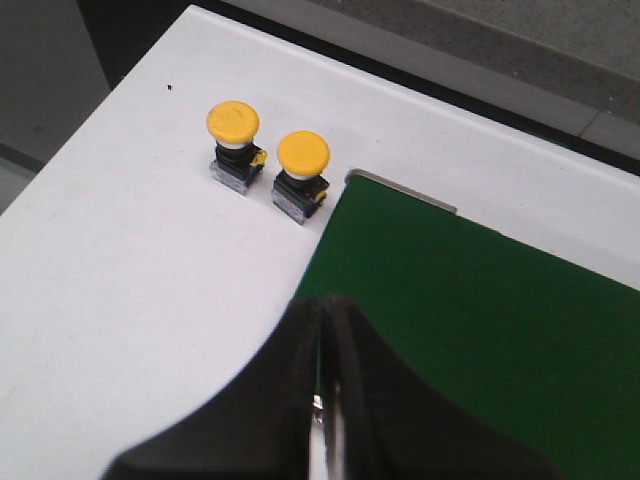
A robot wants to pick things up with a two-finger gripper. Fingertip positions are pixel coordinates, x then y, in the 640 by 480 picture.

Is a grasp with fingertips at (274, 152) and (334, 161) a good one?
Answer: Yes

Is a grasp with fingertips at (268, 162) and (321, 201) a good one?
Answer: Yes

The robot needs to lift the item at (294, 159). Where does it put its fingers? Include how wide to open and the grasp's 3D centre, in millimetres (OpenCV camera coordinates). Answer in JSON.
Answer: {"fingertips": [[262, 170], [339, 178]], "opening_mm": 59, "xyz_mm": [-15, -34, 377]}

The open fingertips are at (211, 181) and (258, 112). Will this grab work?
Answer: Yes

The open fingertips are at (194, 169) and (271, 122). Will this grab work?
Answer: Yes

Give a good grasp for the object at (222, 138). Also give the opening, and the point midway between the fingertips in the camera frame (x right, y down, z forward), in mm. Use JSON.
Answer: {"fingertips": [[196, 148], [273, 144]], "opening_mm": 60, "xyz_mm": [-67, -56, 384]}

